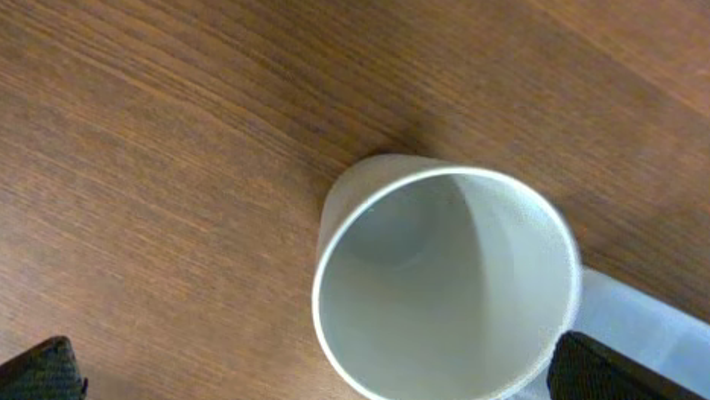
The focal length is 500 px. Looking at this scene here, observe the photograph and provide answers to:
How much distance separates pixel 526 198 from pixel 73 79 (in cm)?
17.5

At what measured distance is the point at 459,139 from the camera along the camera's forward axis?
0.221 m

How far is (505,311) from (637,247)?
0.377ft

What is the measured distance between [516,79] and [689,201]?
10.8 cm

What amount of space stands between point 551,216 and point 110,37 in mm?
174

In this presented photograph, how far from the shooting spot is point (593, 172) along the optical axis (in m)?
0.234

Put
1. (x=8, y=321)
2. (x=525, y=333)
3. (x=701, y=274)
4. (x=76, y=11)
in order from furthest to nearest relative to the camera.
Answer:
(x=701, y=274) > (x=8, y=321) > (x=76, y=11) > (x=525, y=333)

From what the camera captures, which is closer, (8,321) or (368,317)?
(368,317)

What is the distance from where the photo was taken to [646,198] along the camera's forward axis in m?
0.242

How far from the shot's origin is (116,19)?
187 mm

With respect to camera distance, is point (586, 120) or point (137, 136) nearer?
point (137, 136)

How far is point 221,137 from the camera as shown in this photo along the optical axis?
20.5 centimetres

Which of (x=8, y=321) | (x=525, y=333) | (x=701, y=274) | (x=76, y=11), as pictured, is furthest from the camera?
(x=701, y=274)

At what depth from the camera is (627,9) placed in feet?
0.713

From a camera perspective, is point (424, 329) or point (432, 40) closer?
point (424, 329)

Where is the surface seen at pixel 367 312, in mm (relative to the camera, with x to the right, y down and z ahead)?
(4, 43, 189)

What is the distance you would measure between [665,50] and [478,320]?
150 mm

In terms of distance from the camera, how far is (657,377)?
7.7cm

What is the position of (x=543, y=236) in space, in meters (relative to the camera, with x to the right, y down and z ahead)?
(0.057, 0.011, 0.154)

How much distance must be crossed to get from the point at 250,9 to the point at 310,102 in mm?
44

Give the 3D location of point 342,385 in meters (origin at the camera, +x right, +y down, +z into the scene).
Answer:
(-0.006, 0.091, 0.244)

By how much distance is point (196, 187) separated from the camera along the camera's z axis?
20.9 cm

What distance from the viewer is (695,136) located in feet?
0.778
